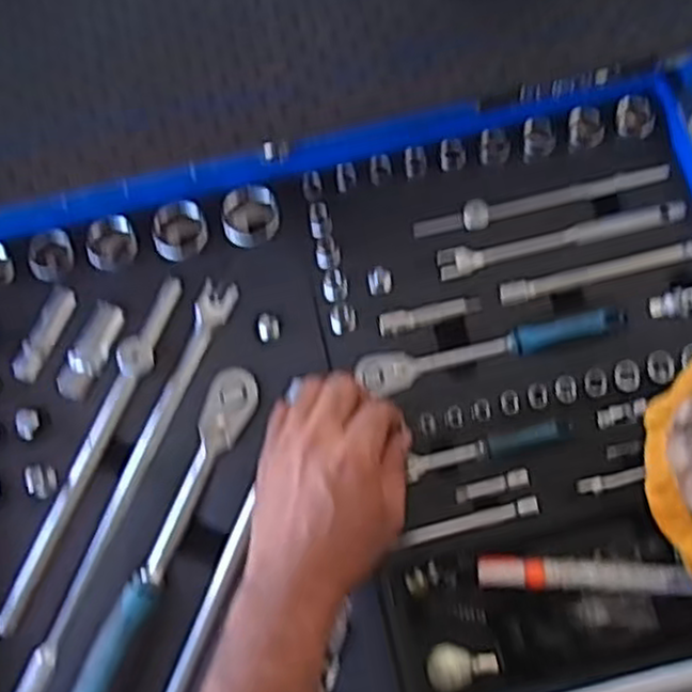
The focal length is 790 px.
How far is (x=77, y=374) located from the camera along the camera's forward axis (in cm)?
56.7

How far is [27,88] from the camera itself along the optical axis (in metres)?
0.538

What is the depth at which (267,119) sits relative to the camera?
51.9 centimetres

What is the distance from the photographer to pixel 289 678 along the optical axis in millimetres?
425

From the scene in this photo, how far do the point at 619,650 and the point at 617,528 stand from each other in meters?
0.074

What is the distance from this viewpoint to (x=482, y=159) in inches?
22.82

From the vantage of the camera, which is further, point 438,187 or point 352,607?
point 438,187

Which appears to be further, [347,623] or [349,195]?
[349,195]

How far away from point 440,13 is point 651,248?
0.744ft

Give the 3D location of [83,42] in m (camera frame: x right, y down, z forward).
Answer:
(-0.181, -0.211, 0.544)

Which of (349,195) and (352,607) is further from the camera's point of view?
(349,195)

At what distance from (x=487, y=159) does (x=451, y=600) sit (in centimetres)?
31.3

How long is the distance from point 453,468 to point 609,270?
18.2 centimetres

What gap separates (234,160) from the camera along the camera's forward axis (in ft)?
1.962

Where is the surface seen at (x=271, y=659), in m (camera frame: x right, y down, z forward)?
(-0.038, 0.163, 0.429)

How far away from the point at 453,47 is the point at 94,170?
0.823 feet

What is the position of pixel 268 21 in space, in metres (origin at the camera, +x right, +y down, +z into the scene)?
(-0.053, -0.225, 0.538)

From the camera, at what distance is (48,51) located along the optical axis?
1.791 ft

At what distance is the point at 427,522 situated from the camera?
20.64 inches

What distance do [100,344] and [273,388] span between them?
130mm

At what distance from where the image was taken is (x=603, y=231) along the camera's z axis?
56.2 cm
